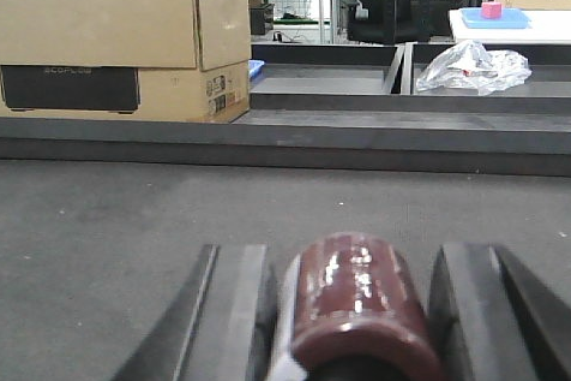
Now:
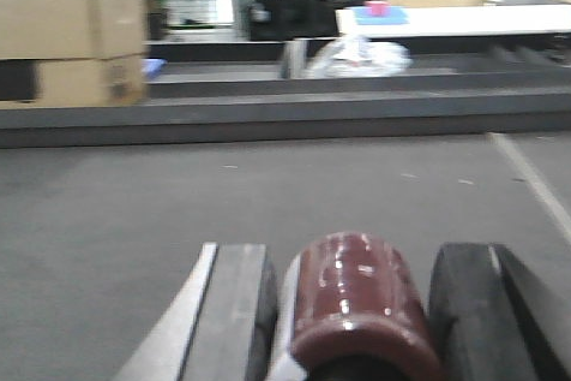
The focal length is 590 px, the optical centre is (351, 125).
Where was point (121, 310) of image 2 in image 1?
out of view
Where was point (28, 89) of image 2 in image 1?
[127, 99]
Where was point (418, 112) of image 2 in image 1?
[566, 147]
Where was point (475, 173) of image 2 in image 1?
out of view
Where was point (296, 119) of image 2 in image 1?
[417, 148]
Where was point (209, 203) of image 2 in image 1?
hidden
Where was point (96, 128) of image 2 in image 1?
[196, 145]
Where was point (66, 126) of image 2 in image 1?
[165, 142]
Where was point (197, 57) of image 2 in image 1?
[299, 59]
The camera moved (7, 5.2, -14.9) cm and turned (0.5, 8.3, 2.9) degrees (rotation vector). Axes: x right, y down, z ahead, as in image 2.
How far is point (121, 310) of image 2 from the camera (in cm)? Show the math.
Match in image 1: out of view, so can't triangulate
Estimated depth: about 65.4 cm
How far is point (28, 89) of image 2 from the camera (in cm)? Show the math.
Match in image 1: (127, 99)
Lens distortion: small
With the camera's turn undone = (127, 99) rotated by (-0.5, -8.3, -2.9) degrees = (22, 117)
Disparity in y = 117 - 89 = 28 px
Pixels from centre = 117 - 125 = -8 px
Depth = (focal length * move down - pixels from centre * move ahead) / disparity = (590 * 5.2 - (-8) * (-14.9)) / 28 = (3068 - 119.2) / 28 = 2948.8 / 28 = 105.3 cm
